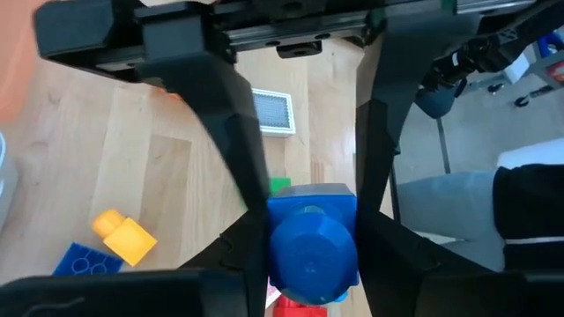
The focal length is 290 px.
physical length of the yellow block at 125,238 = 5.9 centimeters
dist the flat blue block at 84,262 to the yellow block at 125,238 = 3.9 centimeters
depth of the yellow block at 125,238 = 27.5 centimeters
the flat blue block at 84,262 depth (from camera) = 26.2 centimeters
